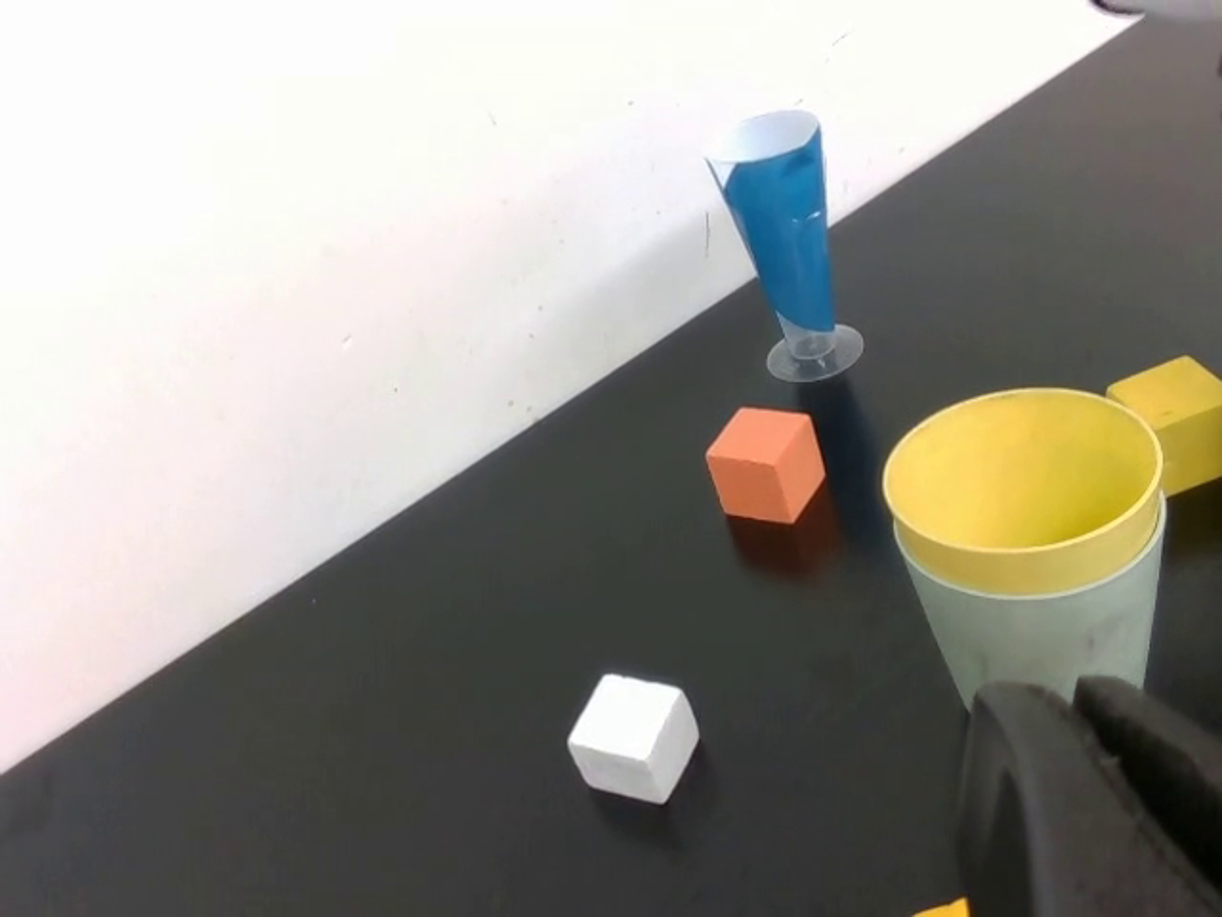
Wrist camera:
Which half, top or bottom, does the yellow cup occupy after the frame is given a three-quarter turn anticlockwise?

bottom

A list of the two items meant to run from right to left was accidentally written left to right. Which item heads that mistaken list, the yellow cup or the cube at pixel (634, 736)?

the cube

